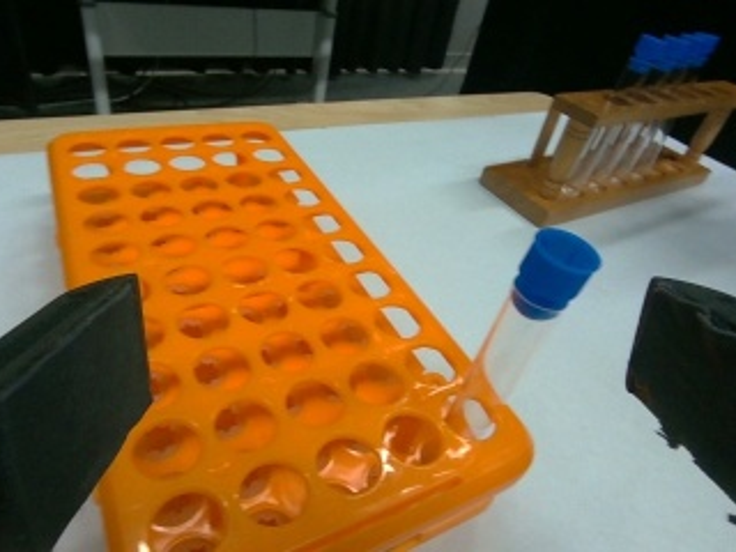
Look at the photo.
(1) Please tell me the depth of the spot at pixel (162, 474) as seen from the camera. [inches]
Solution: 5.1 inches from the camera.
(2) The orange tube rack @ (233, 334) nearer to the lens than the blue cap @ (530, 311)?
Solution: No
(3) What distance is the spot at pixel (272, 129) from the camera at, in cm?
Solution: The camera is 29.8 centimeters from the spot at pixel (272, 129).
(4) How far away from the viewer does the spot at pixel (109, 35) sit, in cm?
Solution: It's about 144.8 centimeters away.
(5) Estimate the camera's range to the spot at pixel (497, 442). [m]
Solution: The depth is 0.158 meters.
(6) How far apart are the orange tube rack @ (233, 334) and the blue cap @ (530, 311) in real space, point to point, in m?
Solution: It comes to 0.097 meters.
